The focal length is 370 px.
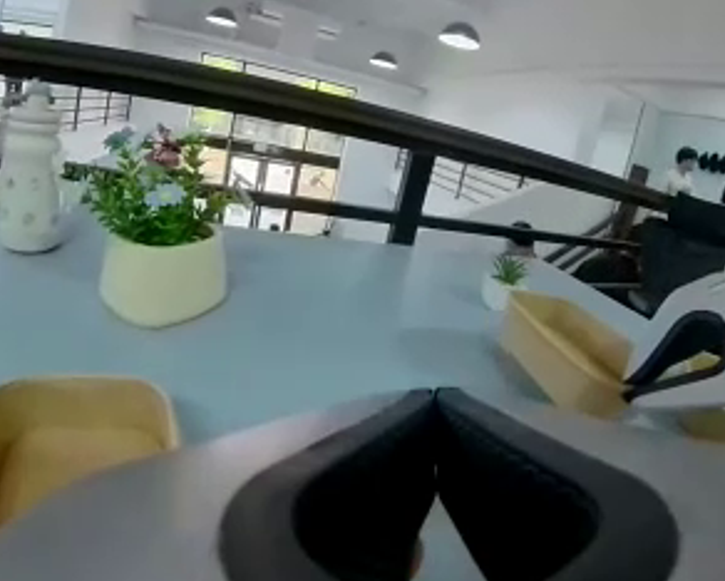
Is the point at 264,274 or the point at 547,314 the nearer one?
the point at 547,314

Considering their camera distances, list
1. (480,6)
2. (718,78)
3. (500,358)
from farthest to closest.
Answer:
(480,6) > (718,78) > (500,358)

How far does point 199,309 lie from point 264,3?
6485mm

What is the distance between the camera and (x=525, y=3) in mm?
3945

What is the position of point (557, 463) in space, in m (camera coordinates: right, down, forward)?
(0.036, 0.036, 0.067)

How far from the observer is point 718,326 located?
0.194m

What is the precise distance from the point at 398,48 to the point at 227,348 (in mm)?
6731

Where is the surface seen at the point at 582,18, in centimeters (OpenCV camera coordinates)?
(257.7, -319.2, 319.9)

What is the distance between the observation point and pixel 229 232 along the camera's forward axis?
633mm

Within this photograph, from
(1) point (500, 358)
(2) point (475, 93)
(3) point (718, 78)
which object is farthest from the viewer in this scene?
(2) point (475, 93)

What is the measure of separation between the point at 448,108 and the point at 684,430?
632.0 centimetres

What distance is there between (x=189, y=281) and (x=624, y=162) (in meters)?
5.797

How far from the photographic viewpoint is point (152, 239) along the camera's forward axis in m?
0.338

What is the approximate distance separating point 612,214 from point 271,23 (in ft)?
18.949

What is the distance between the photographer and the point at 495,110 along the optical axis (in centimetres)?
503.4

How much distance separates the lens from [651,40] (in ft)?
8.172

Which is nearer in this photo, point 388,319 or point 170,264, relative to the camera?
point 170,264

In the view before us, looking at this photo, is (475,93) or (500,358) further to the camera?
(475,93)

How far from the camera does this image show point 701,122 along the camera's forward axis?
3.486 meters

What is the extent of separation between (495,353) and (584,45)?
4702 mm

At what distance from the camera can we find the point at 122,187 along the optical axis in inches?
12.42

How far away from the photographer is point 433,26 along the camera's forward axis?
4.948m

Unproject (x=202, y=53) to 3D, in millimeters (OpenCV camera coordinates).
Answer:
(-2853, -3796, 5372)
